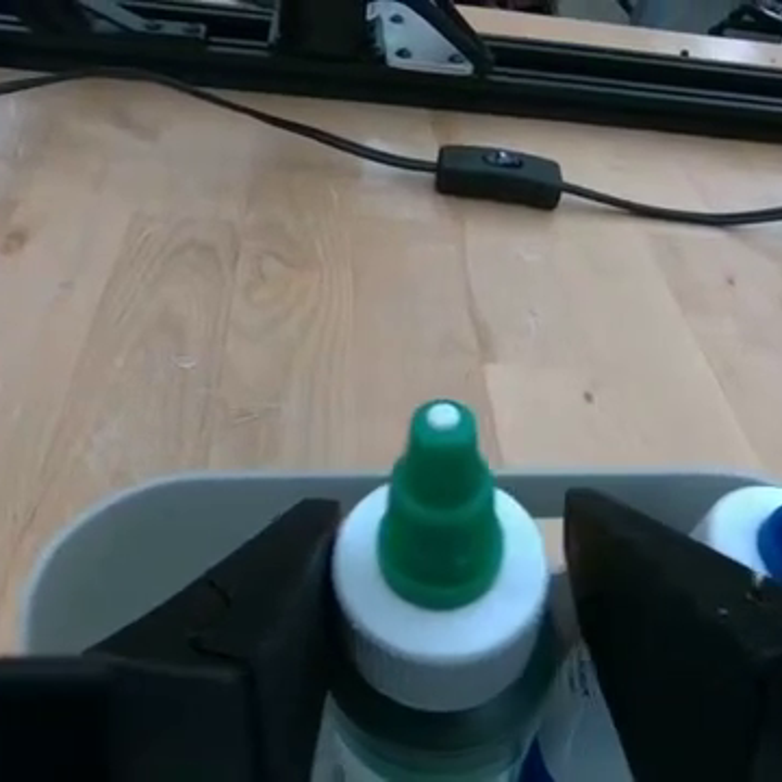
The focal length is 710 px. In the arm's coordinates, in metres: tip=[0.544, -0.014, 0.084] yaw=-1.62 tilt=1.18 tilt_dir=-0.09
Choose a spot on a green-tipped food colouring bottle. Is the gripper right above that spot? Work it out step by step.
Green-tipped food colouring bottle: at (437, 570)
Going straight down, the gripper lands at: (394, 735)
Offset right in the image: about -0.006 m (measured parallel to the ground, though from here the point appears right of the landing spot)
Offset up in the image: about -0.021 m (measured parallel to the ground, though from here the point appears above the landing spot)
Image right, in the arm's axes = (cos(yaw), sin(yaw)) = (cos(-1.62), sin(-1.62)) = (-0.049, -0.999)
Image up, in the arm's axes = (-sin(yaw), cos(yaw)) = (0.999, -0.049)
Move = offset right * image right + offset up * image up = -0.006 * (-0.049, -0.999) + (-0.021) * (0.999, -0.049) = (-0.021, 0.007) m
Target = tip + move = (0.544, -0.014) + (-0.021, 0.007) = (0.523, -0.007) m
Length of the move = sqrt((-0.021)^2 + 0.007^2) = 0.022 m
Lined up (within 0.02 m)? 0.022 >= 0.02, so no
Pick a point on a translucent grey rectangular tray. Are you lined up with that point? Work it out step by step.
Translucent grey rectangular tray: at (103, 570)
Going straight down, the gripper lands at: (394, 735)
Offset right in the image: about -0.054 m
Offset up in the image: about -0.005 m (measured parallel to the ground, though from here the point appears above the landing spot)
Image right, in the arm's axes = (cos(yaw), sin(yaw)) = (cos(-1.62), sin(-1.62)) = (-0.049, -0.999)
Image up, in the arm's axes = (-sin(yaw), cos(yaw)) = (0.999, -0.049)
Move = offset right * image right + offset up * image up = -0.054 * (-0.049, -0.999) + (-0.005) * (0.999, -0.049) = (-0.002, 0.054) m
Target = tip + move = (0.544, -0.014) + (-0.002, 0.054) = (0.542, 0.040) m
Length of the move = sqrt((-0.002)^2 + 0.054^2) = 0.054 m
Lined up (within 0.02 m)? 0.054 >= 0.02, so no
